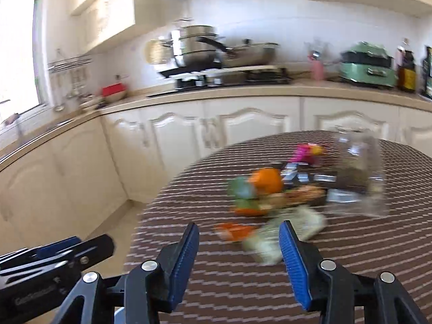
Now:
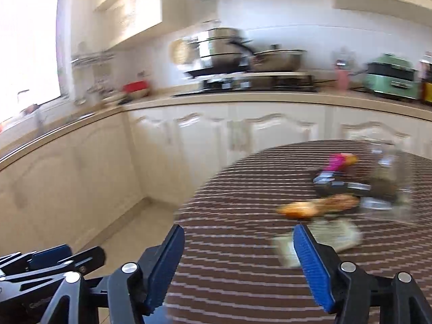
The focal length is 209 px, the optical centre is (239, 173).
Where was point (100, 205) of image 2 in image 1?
[83, 211]
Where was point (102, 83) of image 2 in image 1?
[80, 88]
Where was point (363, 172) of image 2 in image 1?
[329, 163]
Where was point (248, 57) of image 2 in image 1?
[221, 53]
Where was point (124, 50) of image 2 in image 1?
[99, 54]
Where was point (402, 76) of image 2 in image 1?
[379, 64]
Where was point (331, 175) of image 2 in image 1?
[295, 168]
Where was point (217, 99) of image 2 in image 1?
[190, 98]
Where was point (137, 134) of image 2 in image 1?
[115, 138]
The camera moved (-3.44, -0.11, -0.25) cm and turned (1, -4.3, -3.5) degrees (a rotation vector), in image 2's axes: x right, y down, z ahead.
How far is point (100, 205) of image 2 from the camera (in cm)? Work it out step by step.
Same point in image 1: (83, 211)
Lens distortion: too large to triangulate
Depth by eye ≈ 110.7 cm
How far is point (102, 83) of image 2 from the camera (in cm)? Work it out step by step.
Same point in image 1: (80, 88)
Lens distortion: too large to triangulate
Depth by eye ≈ 143.5 cm
